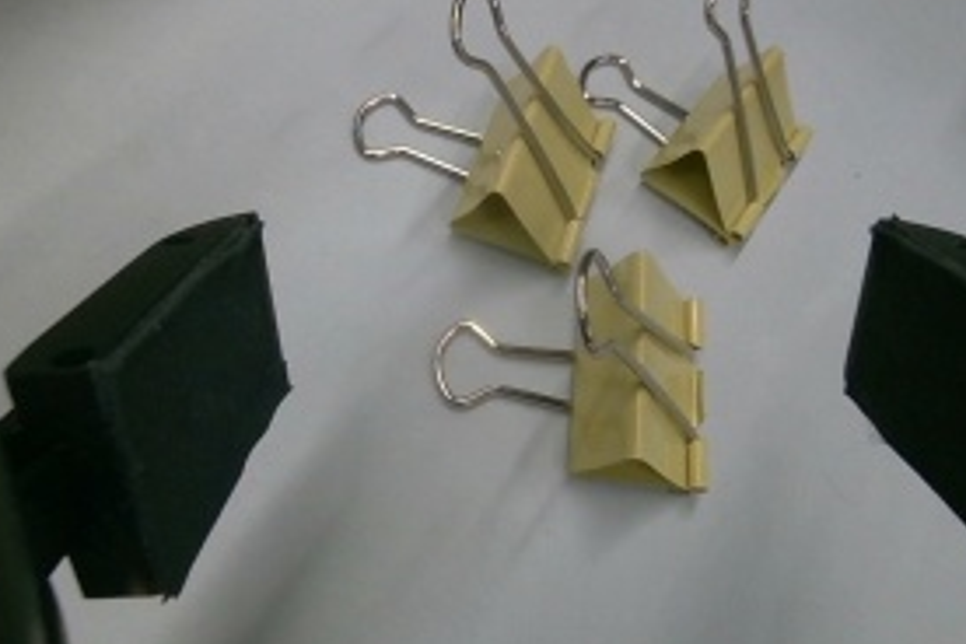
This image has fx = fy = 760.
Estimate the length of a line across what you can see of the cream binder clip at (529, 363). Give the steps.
Real size ≈ 5.6 cm
Endpoints: (432, 357), (701, 375)
Apparent size = √((701 − 432)² + (375 − 357)²) = 270 px
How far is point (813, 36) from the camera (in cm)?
21.8
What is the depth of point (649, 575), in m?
0.144
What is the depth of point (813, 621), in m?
0.148
